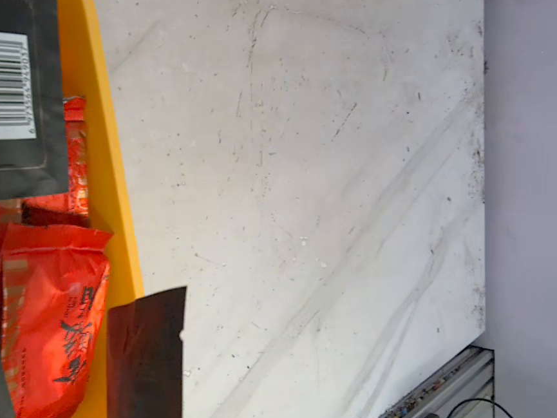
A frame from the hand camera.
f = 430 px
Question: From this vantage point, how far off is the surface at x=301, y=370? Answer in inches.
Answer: 15.7 in

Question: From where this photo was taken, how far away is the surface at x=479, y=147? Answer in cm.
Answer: 71.1 cm

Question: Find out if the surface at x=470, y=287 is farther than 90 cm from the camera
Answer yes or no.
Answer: no

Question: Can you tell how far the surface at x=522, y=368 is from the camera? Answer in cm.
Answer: 74.4 cm

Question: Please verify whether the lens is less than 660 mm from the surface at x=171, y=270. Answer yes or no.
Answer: yes

